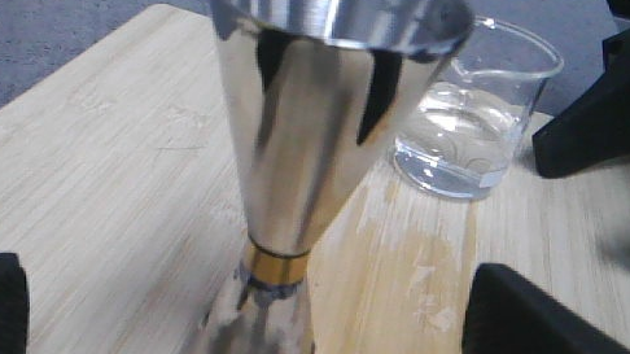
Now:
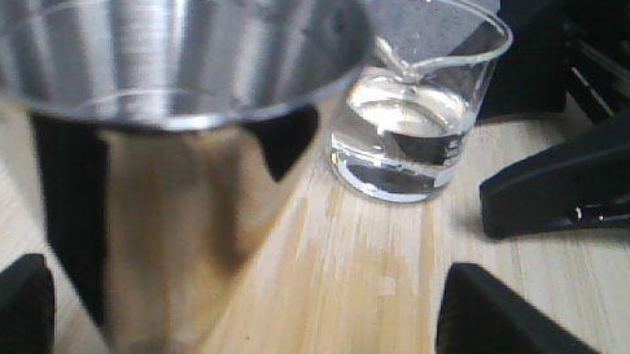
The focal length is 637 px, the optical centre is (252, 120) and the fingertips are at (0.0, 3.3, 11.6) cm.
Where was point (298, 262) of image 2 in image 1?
[359, 235]
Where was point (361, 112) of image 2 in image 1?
[425, 115]
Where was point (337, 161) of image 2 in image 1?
[398, 160]
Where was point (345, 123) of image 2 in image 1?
[409, 128]
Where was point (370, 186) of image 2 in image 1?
[424, 182]
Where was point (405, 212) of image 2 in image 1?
[452, 206]
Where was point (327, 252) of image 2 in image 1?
[384, 230]
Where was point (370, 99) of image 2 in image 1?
[433, 106]
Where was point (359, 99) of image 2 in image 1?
[425, 105]
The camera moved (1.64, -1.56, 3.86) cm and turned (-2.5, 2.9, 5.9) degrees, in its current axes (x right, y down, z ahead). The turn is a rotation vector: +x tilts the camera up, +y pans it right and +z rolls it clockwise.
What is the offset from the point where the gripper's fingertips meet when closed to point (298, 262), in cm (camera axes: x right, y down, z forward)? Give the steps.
Same point in image 1: (359, 235)
Lens distortion: small
With the camera's turn undone = (359, 235) rotated by (2.5, -2.9, -5.9) degrees = (335, 196)
Parallax in y = 196 - 262 = -66 px
Pixels from centre = 196 - 120 = 76 px
Depth = (focal length × move down - pixels from centre × move ahead) / parallax = (637 × (-1.56) - 76 × 3.86) / (-66) = (-993.72 - 293.36) / (-66) = -1287.08 / (-66) = 19.5 cm
Right of the camera = (x - centre x) × depth / focal length = (298 - 252) × 19.5 / 637 = 1.4 cm
Down from the camera = (y - centre y) × depth / focal length = (262 - 120) × 19.5 / 637 = 4.3 cm
From the fingertips = (right, down, depth) - fingertips = (1.4, 4.3, 19.5) - (0.0, 3.3, 11.6) = (1.4, 1.0, 7.9) cm
Between the fingers? no
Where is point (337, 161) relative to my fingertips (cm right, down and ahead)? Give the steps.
Same point in image 1: (398, 160)
Lens distortion: small
With the camera's turn undone = (398, 160) rotated by (2.5, -2.9, -5.9) degrees = (366, 119)
Parallax in y = 119 - 161 = -42 px
Pixels from centre = 119 - 120 = -1 px
Depth = (focal length × move down - pixels from centre × move ahead) / parallax = (637 × (-1.56) - (-1) × 3.86) / (-42) = (-993.72 - (-3.86)) / (-42) = -989.86 / (-42) = 23.6 cm
Right of the camera = (x - centre x) × depth / focal length = (337 - 252) × 23.6 / 637 = 3.1 cm
Down from the camera = (y - centre y) × depth / focal length = (161 - 120) × 23.6 / 637 = 1.5 cm
From the fingertips = (right, down, depth) - fingertips = (3.1, 1.5, 23.6) - (0.0, 3.3, 11.6) = (3.1, -1.8, 12.0) cm
Between the fingers? no
